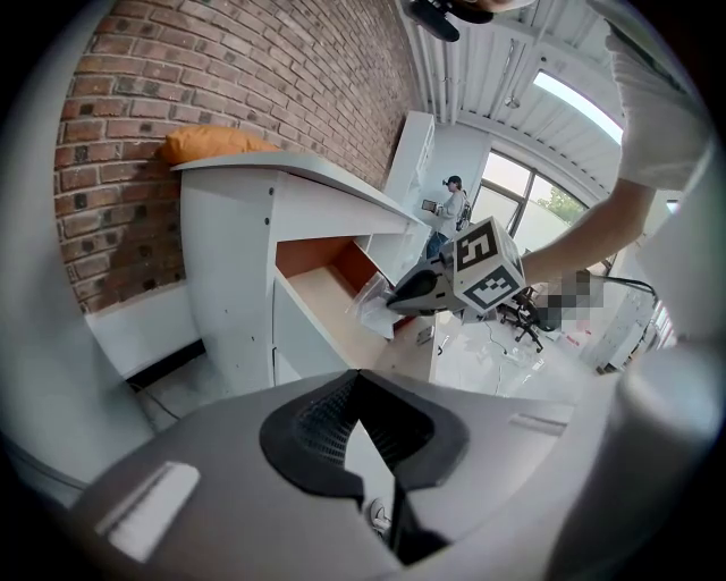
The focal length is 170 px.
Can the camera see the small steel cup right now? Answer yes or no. no
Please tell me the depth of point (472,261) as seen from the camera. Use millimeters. 164 mm
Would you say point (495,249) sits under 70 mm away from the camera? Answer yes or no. no
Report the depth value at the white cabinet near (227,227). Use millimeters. 207 mm
